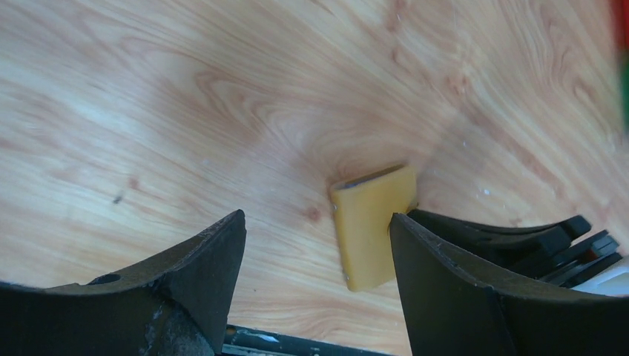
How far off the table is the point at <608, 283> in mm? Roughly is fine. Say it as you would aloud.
One hundred fifty-six millimetres.
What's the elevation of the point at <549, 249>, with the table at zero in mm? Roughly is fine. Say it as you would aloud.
One hundred thirty-seven millimetres.
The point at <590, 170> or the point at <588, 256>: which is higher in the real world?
The point at <588, 256>.
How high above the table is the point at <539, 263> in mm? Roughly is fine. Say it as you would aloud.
One hundred thirty-six millimetres.
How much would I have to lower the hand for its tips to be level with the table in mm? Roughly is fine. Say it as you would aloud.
One hundred millimetres.
